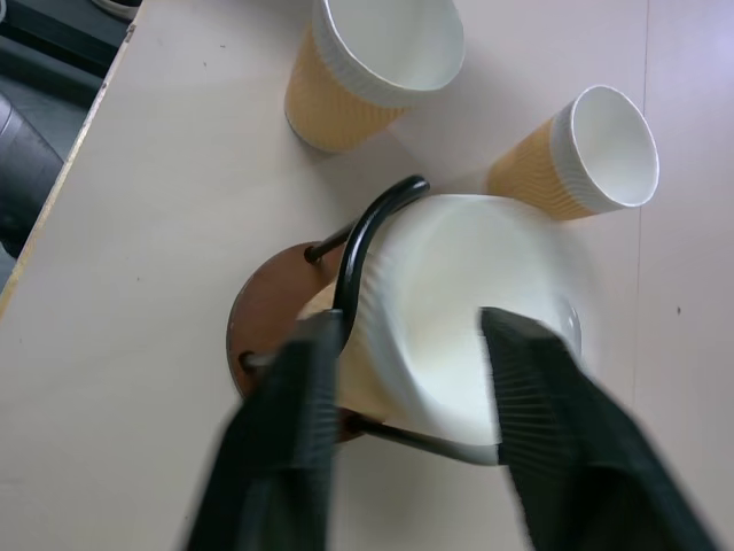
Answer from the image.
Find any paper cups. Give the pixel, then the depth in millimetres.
<345, 82>, 198 millimeters

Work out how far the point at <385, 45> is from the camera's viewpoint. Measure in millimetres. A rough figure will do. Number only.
235

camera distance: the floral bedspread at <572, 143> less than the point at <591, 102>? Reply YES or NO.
Not in the image.

